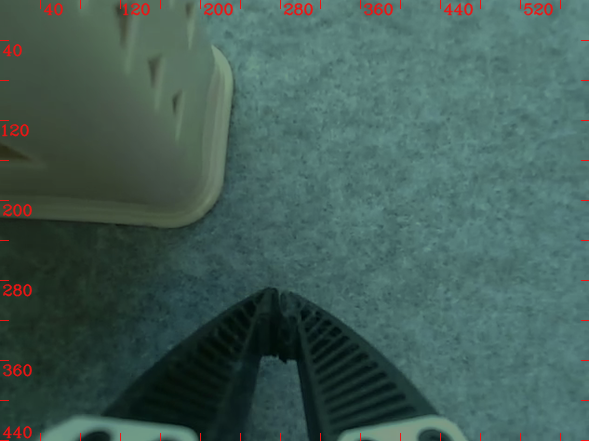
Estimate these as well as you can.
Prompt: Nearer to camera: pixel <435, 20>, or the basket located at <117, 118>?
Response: basket located at <117, 118>

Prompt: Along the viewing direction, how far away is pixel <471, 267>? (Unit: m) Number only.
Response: 0.145

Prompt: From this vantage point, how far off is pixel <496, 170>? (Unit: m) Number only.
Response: 0.152

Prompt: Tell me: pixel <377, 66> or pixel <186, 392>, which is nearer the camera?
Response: pixel <186, 392>

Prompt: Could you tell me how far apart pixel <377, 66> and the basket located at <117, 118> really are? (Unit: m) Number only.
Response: 0.111

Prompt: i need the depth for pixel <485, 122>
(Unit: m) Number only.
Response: 0.157

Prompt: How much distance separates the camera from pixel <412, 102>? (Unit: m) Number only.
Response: 0.159

